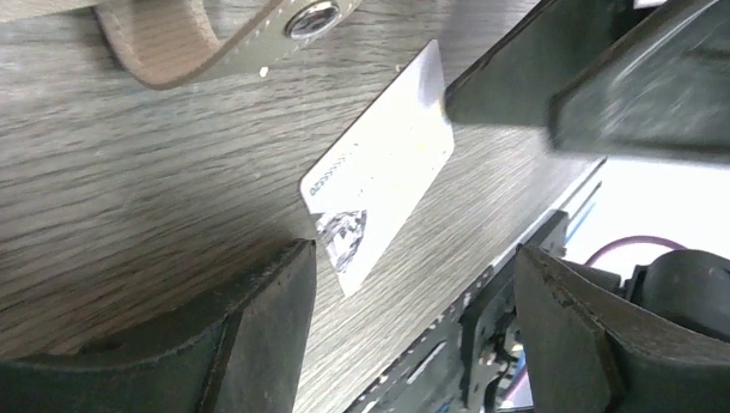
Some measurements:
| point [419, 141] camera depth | 198 millimetres |
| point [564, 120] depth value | 107 millimetres |
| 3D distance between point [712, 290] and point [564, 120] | 245 millimetres |
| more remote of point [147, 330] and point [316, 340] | point [316, 340] |
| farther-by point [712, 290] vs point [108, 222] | 177 millimetres |
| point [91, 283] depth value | 103 millimetres |
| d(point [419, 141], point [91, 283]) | 125 millimetres |
